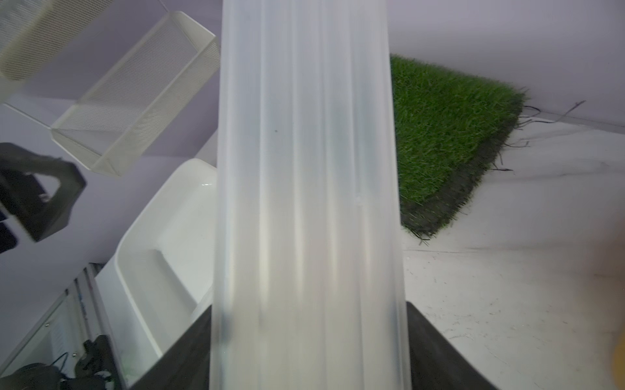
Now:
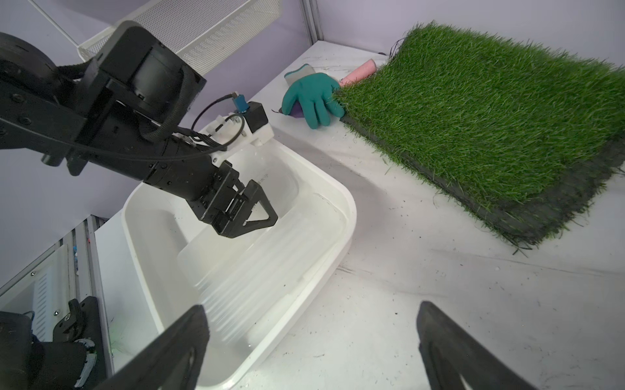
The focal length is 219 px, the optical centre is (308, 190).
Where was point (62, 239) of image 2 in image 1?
[67, 289]
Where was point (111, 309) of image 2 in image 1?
[120, 342]
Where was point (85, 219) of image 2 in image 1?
[84, 268]
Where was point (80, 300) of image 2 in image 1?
[93, 340]
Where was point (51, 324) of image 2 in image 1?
[72, 364]
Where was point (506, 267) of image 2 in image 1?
[414, 256]
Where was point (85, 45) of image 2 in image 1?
[56, 125]
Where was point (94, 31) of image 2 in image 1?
[62, 110]
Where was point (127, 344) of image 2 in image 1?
[136, 369]
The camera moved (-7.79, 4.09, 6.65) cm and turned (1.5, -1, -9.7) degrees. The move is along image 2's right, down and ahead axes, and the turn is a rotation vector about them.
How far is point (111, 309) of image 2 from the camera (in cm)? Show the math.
Same point in image 1: (120, 342)
Lens distortion: small, but non-square pixels can throw off triangulation
Estimated depth: about 36.0 cm
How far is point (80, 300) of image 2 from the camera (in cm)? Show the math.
Same point in image 1: (93, 340)
Lens distortion: small, but non-square pixels can throw off triangulation
Estimated depth: about 38.8 cm
